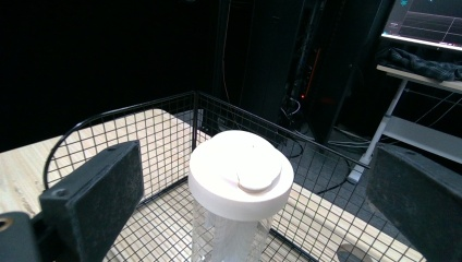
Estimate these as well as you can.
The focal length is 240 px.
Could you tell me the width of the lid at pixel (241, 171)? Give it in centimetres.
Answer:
7.9 centimetres
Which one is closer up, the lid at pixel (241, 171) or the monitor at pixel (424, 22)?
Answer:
the lid
